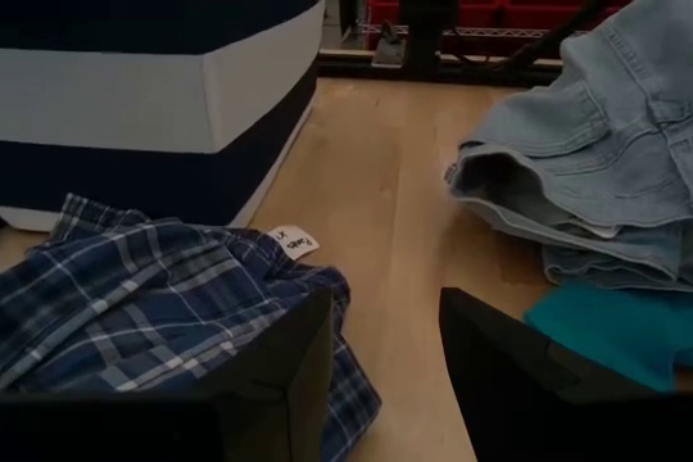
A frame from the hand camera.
If the small white size tag near (294, 239) were moved across to the opposite side of the gripper, which way would it go in the image, right or left?
A) right
B) left
A) right
Which way, left or right, would I slide the gripper in a photo edit to move it toward the small white size tag near (294, 239)?
A) left
B) right
A) left
